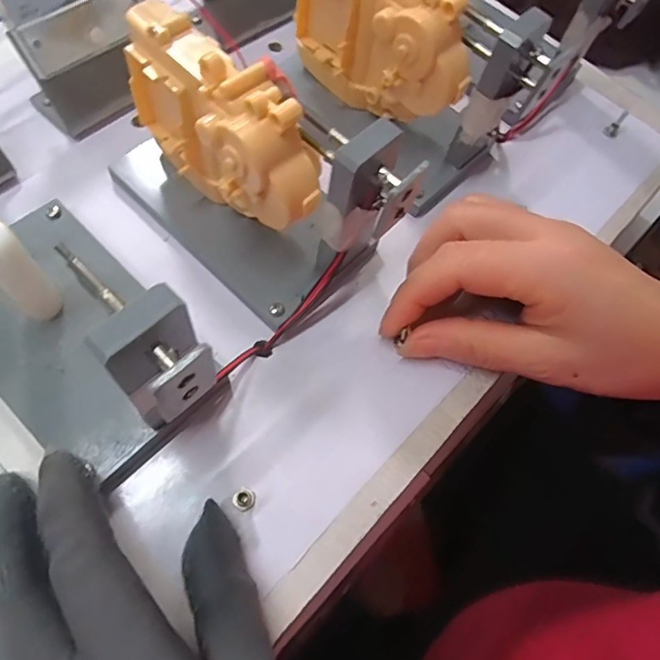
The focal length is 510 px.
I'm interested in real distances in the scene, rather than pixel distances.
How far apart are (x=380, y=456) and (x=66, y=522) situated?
118mm

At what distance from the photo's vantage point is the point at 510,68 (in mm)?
232

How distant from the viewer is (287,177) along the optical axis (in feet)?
0.632

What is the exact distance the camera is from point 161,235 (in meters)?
0.248

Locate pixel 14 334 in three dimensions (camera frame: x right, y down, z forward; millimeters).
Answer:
(-127, 2, 208)

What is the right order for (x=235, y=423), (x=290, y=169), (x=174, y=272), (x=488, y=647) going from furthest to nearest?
(x=488, y=647)
(x=174, y=272)
(x=235, y=423)
(x=290, y=169)

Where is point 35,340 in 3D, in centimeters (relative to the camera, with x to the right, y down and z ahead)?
(-12.0, 0.4, 20.8)

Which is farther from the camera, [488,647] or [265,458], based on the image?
[488,647]

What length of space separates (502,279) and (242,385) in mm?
116

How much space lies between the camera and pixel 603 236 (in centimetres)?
28.3

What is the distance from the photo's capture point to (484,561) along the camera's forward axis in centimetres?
43.9

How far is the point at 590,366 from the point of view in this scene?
210 millimetres

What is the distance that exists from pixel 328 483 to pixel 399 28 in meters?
0.197

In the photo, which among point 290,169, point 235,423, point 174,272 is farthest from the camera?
point 174,272

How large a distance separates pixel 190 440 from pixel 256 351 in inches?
1.86

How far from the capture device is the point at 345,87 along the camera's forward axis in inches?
10.97

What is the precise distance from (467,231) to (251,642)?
173mm

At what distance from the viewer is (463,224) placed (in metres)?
0.217

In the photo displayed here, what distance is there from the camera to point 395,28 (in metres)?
0.225

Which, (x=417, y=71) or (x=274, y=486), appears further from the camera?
(x=417, y=71)

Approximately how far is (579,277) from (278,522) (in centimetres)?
15.0

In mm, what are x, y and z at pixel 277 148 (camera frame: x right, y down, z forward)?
(-19, -66, 186)

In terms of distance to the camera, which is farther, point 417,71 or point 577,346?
point 417,71
